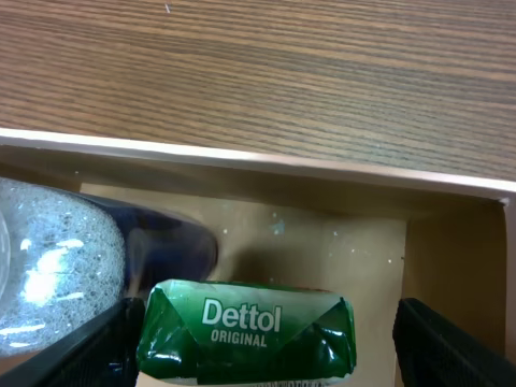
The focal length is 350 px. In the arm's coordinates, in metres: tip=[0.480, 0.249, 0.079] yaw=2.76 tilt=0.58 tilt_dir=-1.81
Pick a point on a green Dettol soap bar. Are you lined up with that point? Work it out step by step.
Green Dettol soap bar: pixel (232, 333)
Going straight down, the gripper lands at: (263, 320)
Gap right in the image ≈ -0.005 m
Gap up in the image ≈ 0.000 m
Image right, in the arm's axes = (cos(yaw), sin(yaw)) = (cos(2.76), sin(2.76)) = (-0.928, 0.372)
Image up, in the arm's axes = (-sin(yaw), cos(yaw)) = (-0.372, -0.928)
Move = gap right × image right + gap up × image up = -0.005 × (-0.928, 0.372) + 0.000 × (-0.372, -0.928) = (0.005, -0.002) m
Target = tip + move = (0.480, 0.249) + (0.005, -0.002) = (0.485, 0.247) m
Length of the move = √(0.005² + (-0.002)²) = 0.005 m
Lined up (within 0.02 m)? 0.005 < 0.02, so yes
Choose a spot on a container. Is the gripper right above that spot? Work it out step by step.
Container: pixel (378, 234)
Going straight down, the gripper lands at: (263, 320)
Gap right in the image ≈ 0.050 m
Gap up in the image ≈ 0.025 m
Image right, in the arm's axes = (cos(yaw), sin(yaw)) = (cos(2.76), sin(2.76)) = (-0.928, 0.372)
Image up, in the arm's axes = (-sin(yaw), cos(yaw)) = (-0.372, -0.928)
Move = gap right × image right + gap up × image up = 0.050 × (-0.928, 0.372) + 0.025 × (-0.372, -0.928) = (-0.056, -0.005) m
Target = tip + move = (0.480, 0.249) + (-0.056, -0.005) = (0.424, 0.244) m
Length of the move = √((-0.056)² + (-0.005)²) = 0.056 m
Lined up (within 0.02 m)? 0.056 ≥ 0.02, so no
